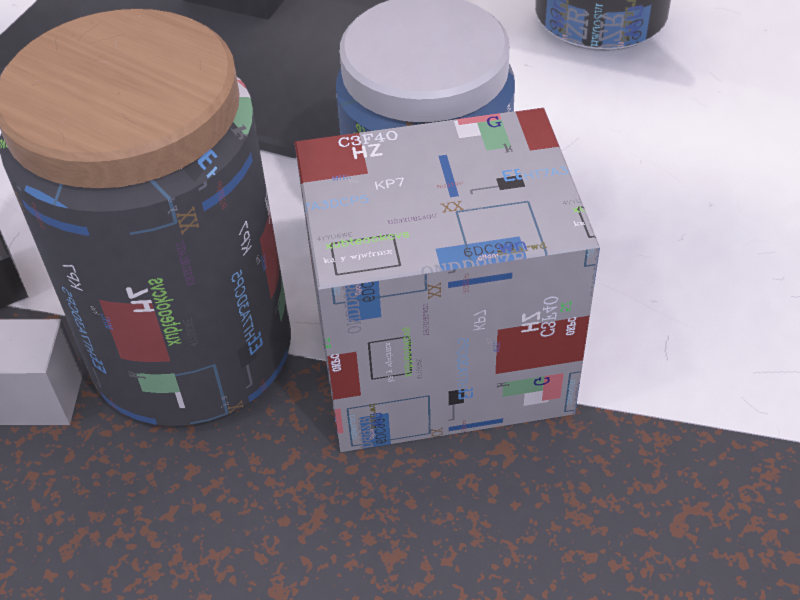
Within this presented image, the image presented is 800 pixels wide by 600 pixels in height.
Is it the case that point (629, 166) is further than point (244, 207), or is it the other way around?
point (629, 166)

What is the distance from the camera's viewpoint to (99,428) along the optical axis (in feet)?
1.47

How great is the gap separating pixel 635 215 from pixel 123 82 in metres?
0.26

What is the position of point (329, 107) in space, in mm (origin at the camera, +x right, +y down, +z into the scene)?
(-36, -98, 560)

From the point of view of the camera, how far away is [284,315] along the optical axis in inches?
17.69

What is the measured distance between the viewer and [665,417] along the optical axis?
1.448ft

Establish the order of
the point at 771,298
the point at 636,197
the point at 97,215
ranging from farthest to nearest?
the point at 636,197
the point at 771,298
the point at 97,215

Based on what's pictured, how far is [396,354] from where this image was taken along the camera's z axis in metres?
0.39

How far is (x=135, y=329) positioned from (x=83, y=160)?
78 millimetres

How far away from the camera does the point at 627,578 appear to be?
397mm

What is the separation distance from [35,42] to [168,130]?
71 mm

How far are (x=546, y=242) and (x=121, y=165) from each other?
0.462ft

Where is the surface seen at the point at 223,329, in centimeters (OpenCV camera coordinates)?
(-6.5, 1.1, 40.7)

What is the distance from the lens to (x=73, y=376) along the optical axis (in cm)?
45.5

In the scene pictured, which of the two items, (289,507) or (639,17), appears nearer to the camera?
(289,507)

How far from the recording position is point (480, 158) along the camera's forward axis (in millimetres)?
399

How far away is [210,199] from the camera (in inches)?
14.28
